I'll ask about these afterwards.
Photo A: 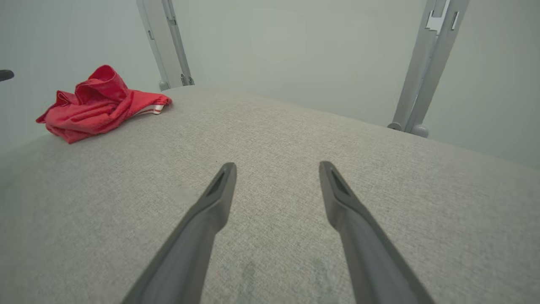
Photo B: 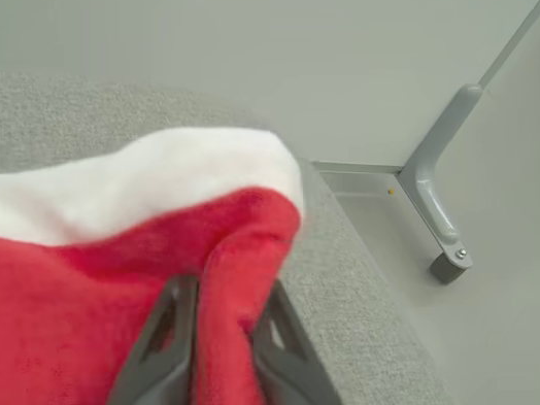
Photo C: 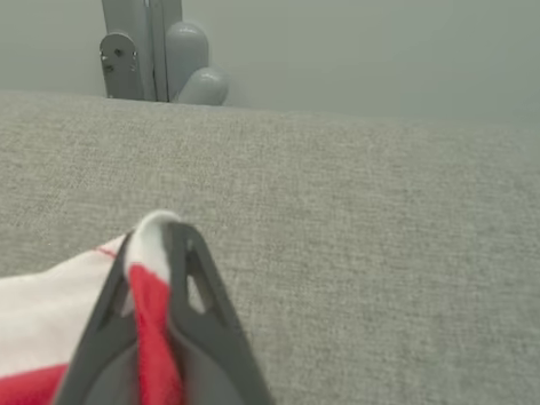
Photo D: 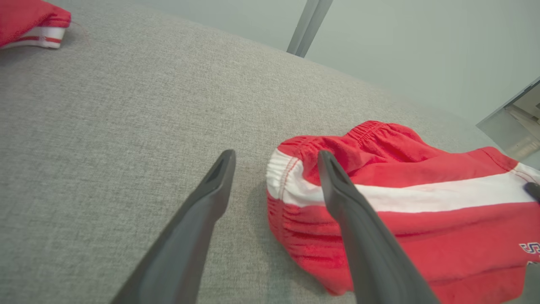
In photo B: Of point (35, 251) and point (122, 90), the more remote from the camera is point (122, 90).
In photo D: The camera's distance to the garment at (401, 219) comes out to 134 millimetres.
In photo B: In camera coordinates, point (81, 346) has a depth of 115 millimetres.
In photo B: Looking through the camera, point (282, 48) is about 574 millimetres away.
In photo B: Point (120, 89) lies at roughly 240 millimetres from the camera.
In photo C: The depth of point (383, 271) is 156 millimetres.
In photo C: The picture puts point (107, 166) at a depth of 175 millimetres.
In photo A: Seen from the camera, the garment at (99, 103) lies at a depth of 328 millimetres.
